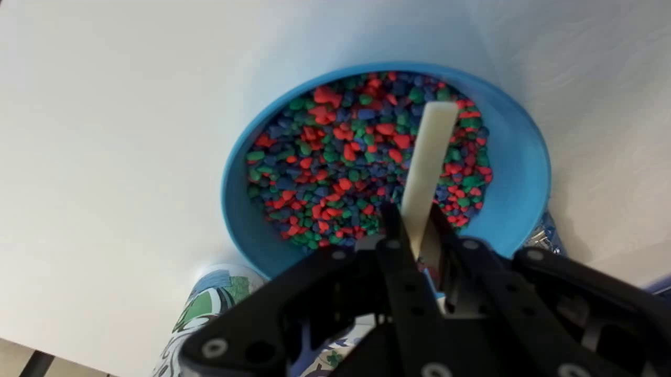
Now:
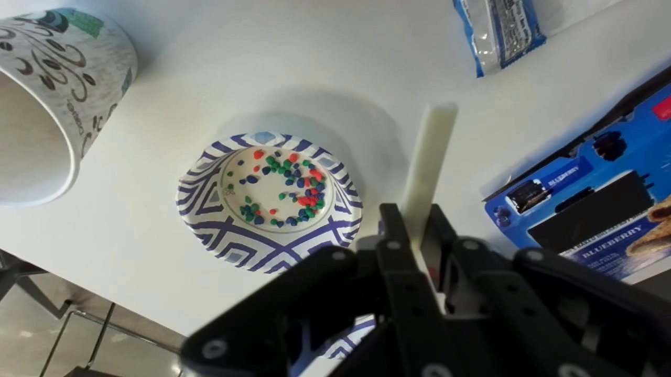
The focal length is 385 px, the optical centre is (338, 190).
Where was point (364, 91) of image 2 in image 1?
hidden
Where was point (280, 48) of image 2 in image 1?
hidden
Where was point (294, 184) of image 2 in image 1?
hidden
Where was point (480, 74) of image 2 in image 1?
hidden
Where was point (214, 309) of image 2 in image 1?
out of view
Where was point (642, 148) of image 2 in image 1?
hidden
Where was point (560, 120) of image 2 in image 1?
hidden
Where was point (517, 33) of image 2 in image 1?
hidden
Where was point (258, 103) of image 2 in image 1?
hidden
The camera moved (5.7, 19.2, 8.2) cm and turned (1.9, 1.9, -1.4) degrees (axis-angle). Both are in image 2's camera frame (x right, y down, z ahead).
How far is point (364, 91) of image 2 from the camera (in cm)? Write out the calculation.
In image 1: hidden, so can't triangulate
Depth by eye ~ 28.8 cm
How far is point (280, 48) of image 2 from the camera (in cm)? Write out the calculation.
In image 1: hidden, so can't triangulate
Depth by eye ~ 26.8 cm
